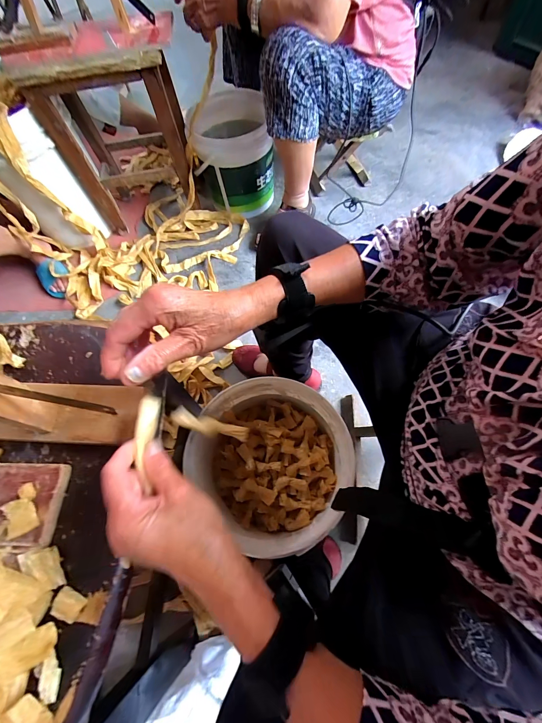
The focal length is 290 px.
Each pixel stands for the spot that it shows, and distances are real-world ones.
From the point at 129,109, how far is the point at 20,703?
1.480 meters

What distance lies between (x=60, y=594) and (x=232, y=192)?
39.72 inches

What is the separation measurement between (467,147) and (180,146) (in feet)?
3.573

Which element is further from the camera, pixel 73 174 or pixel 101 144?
pixel 101 144

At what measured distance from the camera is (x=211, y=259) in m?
0.934

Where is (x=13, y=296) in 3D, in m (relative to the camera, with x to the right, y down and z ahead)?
(-0.936, -0.235, 1.049)

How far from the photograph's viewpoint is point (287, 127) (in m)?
0.648

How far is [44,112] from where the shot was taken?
2.215 ft

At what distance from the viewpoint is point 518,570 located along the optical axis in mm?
193

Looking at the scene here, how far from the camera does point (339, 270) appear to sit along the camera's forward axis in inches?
10.66

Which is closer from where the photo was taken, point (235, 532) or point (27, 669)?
point (27, 669)

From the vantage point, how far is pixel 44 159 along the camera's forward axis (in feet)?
2.413

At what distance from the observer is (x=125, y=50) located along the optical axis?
0.597 meters

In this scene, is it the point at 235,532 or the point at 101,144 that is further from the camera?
the point at 101,144

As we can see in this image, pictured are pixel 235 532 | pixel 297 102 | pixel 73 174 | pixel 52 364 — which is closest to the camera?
pixel 52 364

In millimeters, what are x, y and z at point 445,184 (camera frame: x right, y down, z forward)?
(631, -637, 1040)

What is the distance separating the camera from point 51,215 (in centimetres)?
86.7

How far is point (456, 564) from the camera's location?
25.9 cm

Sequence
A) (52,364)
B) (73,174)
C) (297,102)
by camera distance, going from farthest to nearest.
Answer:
(73,174)
(297,102)
(52,364)

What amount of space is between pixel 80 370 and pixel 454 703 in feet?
1.424

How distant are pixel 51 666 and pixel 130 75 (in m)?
1.001

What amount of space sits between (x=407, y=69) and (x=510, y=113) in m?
0.809

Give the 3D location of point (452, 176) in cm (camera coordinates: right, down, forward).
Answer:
(66.9, -68.2, 106.1)
